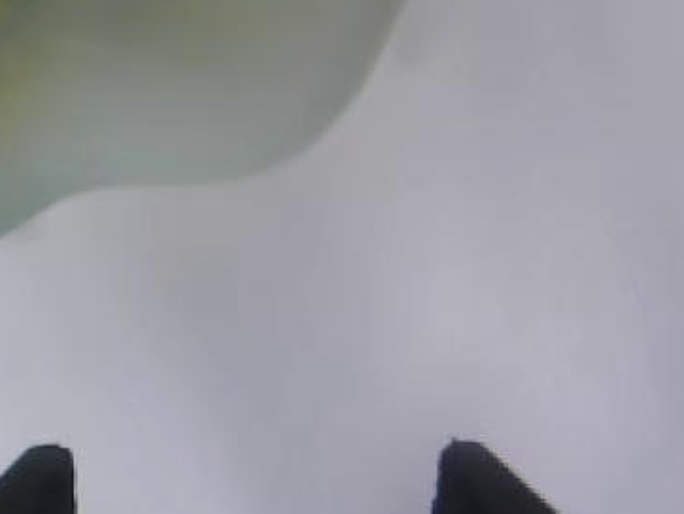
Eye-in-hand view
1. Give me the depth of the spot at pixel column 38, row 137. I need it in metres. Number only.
0.195
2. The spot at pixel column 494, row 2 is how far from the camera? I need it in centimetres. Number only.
22.3
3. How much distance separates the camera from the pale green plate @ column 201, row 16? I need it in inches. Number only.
7.9
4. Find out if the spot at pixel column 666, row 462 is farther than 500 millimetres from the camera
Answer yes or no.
no
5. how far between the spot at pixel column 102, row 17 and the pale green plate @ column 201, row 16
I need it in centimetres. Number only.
2.1
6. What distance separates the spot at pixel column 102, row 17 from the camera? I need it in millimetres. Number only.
194
